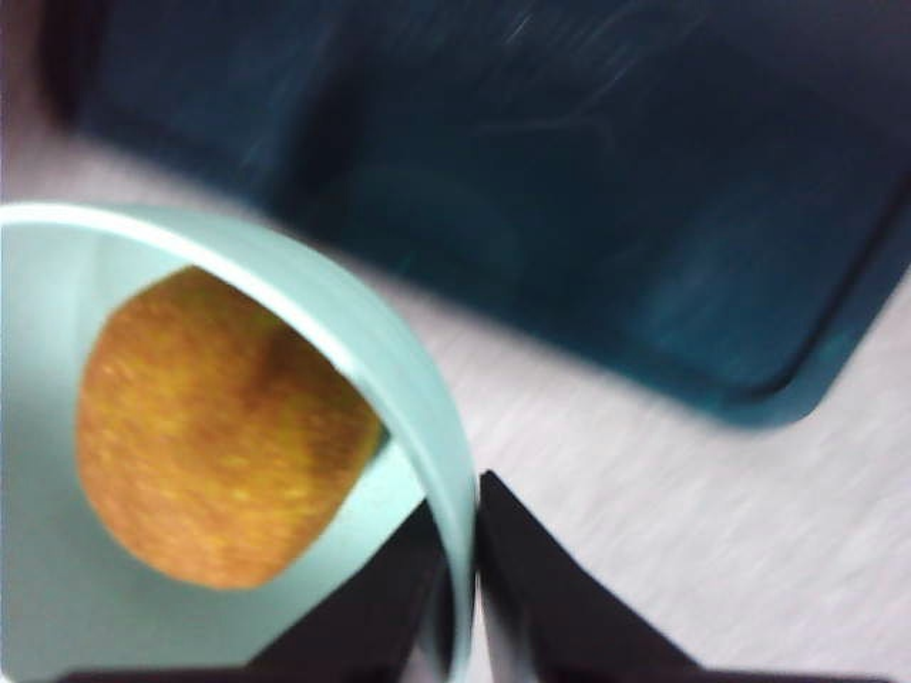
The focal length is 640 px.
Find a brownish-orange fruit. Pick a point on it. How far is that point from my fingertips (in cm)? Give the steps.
Where the fingertips would meet: pixel (472, 493), depth ~ 12.3 cm
Brownish-orange fruit: pixel (225, 441), depth ~ 11.5 cm
Forward = object depth - fingertip depth = 11.5 - 12.3 = -0.8 cm
Right of the fingertips ~ -4.4 cm
Down from the fingertips ~ -1.1 cm
Distance = sqrt(forward**2 + right**2 + down**2) = sqrt((-0.8)**2 + (-4.4)**2 + (-1.1)**2) = 4.6 cm
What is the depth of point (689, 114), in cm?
18.6
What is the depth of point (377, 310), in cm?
11.7
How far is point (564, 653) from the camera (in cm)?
6.8
